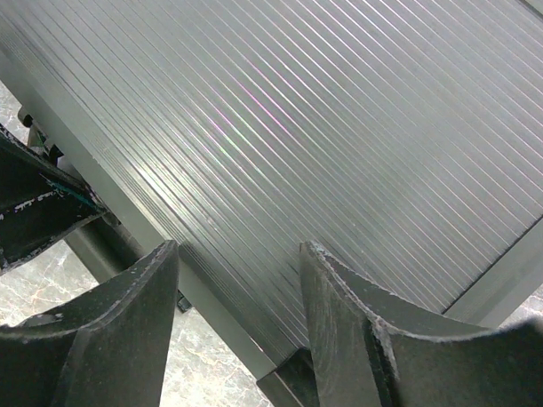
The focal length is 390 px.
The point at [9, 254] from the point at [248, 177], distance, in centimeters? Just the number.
11.3

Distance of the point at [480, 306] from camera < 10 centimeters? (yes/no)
no

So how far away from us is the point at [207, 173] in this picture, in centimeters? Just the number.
15.8

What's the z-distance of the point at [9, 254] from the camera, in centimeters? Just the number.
16.3

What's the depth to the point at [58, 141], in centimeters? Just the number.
16.5

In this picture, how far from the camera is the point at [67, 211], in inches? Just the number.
7.9

